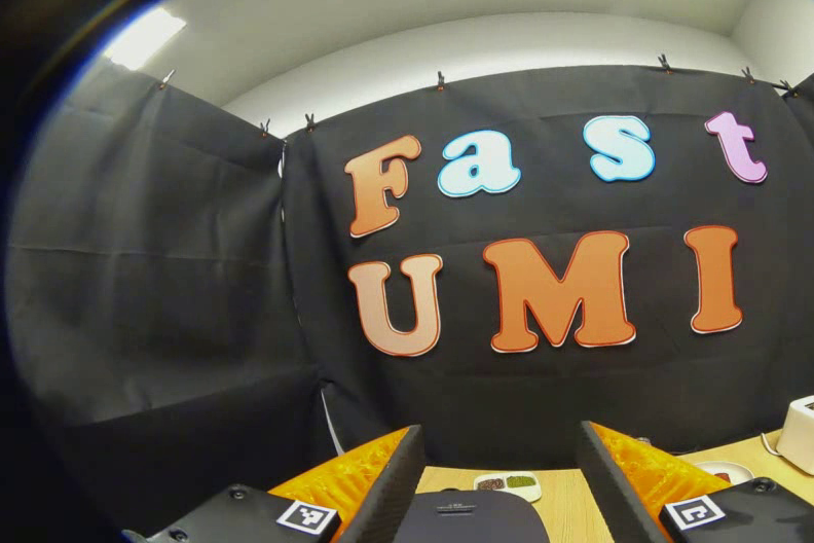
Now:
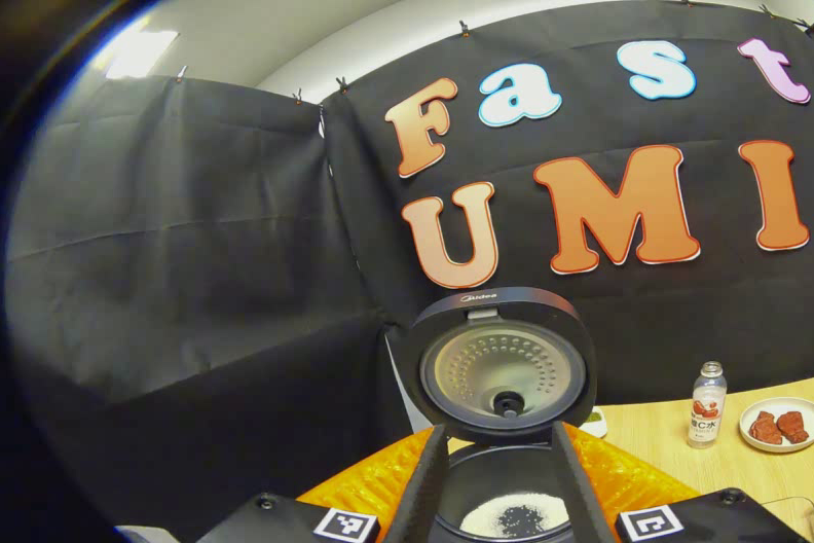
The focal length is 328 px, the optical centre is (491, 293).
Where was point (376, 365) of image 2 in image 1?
[311, 422]
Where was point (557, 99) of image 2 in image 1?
[516, 174]
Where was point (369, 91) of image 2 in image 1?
[334, 135]
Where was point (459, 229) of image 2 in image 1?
[404, 299]
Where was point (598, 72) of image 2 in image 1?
[562, 148]
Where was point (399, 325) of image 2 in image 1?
[336, 383]
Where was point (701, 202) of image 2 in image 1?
[641, 288]
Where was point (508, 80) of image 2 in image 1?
[472, 147]
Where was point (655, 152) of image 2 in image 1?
[603, 238]
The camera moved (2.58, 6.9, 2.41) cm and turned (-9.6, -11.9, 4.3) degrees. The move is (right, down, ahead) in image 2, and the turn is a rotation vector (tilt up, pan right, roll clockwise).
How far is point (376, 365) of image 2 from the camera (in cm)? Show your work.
Match in image 1: (311, 422)
Lens distortion: too large to triangulate
Estimated depth ≈ 102.3 cm
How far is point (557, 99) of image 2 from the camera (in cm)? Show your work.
Match in image 1: (516, 174)
Lens distortion: too large to triangulate
Estimated depth ≈ 67.7 cm
